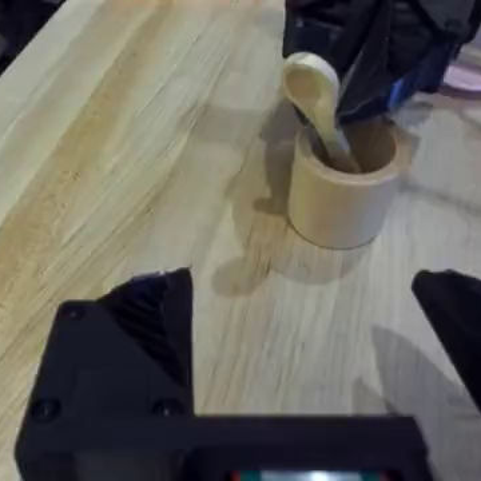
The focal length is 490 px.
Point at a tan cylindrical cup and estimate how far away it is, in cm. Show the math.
Position in the image: (338, 205)
Endpoints: (291, 183), (398, 183)
Size in pixels = 398 − 291 = 107 px
True size ≈ 5.5 cm
Depth = focal length × true size ÷ size in pixels = 490 × 5.5 ÷ 107 = 25.2 cm
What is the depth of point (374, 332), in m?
0.26
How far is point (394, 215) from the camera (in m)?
0.30
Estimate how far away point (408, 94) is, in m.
0.24
